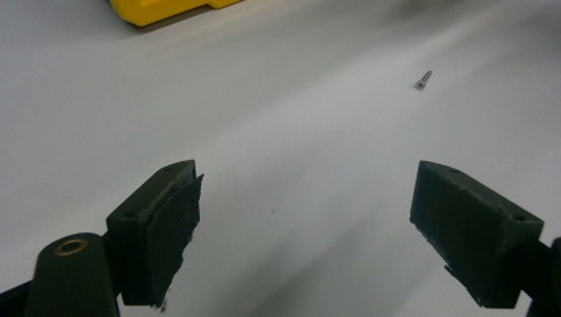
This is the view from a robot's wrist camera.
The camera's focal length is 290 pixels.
**Question:** which one closer to camera, point column 61, row 201 or the screw at column 424, row 79?
**Answer:** point column 61, row 201

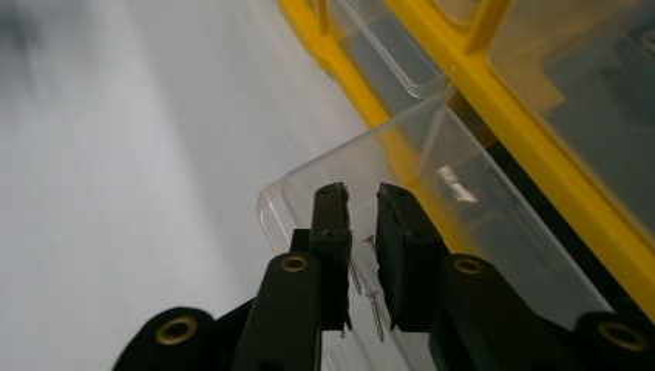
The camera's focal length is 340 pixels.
**Question:** which one closer to camera, point column 186, row 187 or point column 454, row 223?
**Answer:** point column 454, row 223

